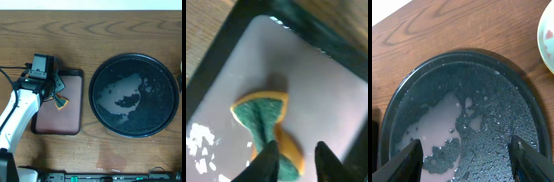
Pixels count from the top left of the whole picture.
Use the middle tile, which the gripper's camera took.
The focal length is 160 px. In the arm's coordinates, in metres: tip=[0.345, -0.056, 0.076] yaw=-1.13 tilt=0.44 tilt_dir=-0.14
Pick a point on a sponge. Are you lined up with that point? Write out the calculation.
Sponge: at (262, 113)
Where the gripper would land: (278, 118)
Gap right in the picture ≈ -0.015 m
Gap up in the picture ≈ 0.005 m
Picture right, in the arm's axes = (cos(yaw), sin(yaw)) = (cos(-1.13), sin(-1.13)) = (0.427, -0.904)
Picture up, in the arm's axes = (-sin(yaw), cos(yaw)) = (0.904, 0.427)
Move = gap right × picture right + gap up × picture up = -0.015 × (0.427, -0.904) + 0.005 × (0.904, 0.427) = (-0.002, 0.016) m
New position = tip + move = (0.345, -0.056) + (-0.002, 0.016) = (0.343, -0.040) m
Length of the move = √((-0.002)² + 0.016²) = 0.016 m
Lined up (within 0.02 m)? 0.016 < 0.02, so yes
